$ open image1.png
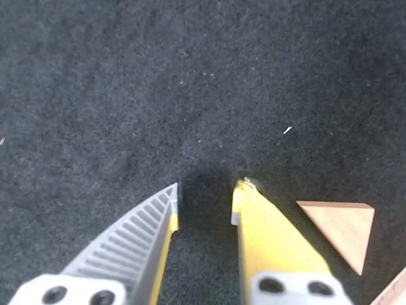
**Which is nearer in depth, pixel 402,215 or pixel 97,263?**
pixel 97,263

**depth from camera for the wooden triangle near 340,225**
131 millimeters

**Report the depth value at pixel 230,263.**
137 millimeters

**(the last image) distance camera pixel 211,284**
140 millimeters

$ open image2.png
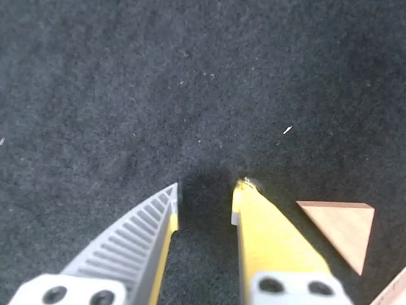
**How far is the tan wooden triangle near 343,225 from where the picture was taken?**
131 millimeters

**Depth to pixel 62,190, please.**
126 millimeters

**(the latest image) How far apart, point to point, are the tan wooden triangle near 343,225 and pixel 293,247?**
59 millimeters

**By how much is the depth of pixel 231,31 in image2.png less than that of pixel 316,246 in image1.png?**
22 millimeters

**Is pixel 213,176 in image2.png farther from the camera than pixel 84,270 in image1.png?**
yes

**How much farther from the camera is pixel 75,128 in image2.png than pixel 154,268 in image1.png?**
29 millimeters

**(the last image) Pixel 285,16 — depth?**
116 millimeters

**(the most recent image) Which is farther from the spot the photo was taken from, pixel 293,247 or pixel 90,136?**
pixel 90,136

